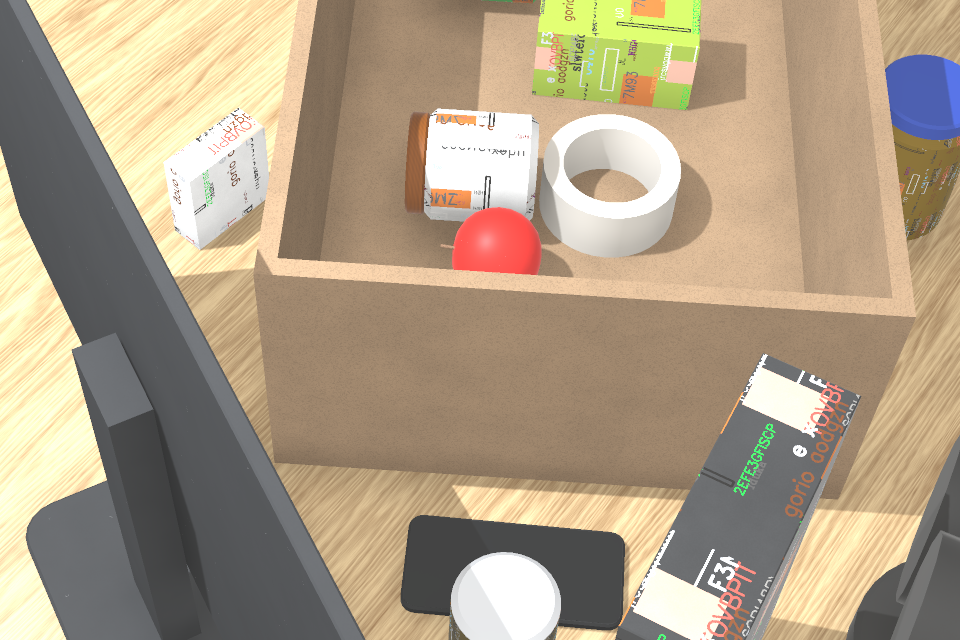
Prompt: distance from camera to the phone at (x=558, y=549)?
Response: around 115 cm

Prompt: distance from camera to the box at (x=218, y=178)?
Response: around 126 cm

Prompt: distance from camera to the surface at (x=591, y=242)?
Response: around 129 cm

Prompt: distance from camera to the surface at (x=774, y=393)?
Response: around 88 cm

Prompt: distance from camera to the surface at (x=631, y=257)?
Response: around 130 cm

Prompt: distance from camera to the surface at (x=343, y=150)?
Response: around 136 cm

